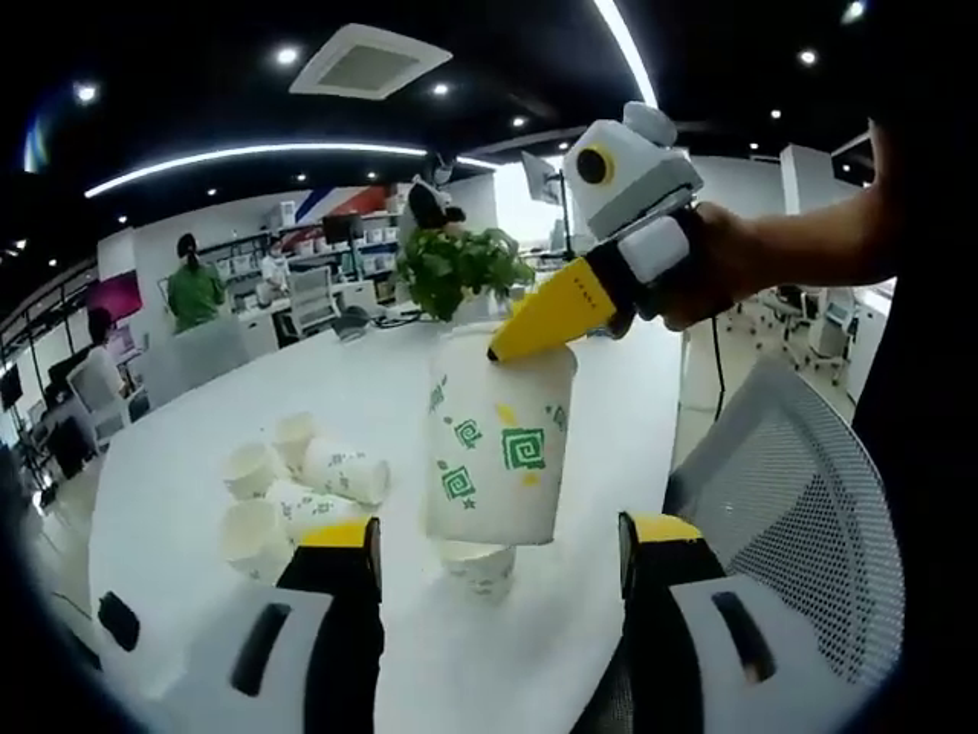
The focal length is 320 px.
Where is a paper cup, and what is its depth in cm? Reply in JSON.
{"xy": [497, 416], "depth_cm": 11.6}
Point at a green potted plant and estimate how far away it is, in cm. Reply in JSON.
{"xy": [446, 268], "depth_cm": 76.0}
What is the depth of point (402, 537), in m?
0.279
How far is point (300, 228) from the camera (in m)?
4.499
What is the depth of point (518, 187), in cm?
545.8
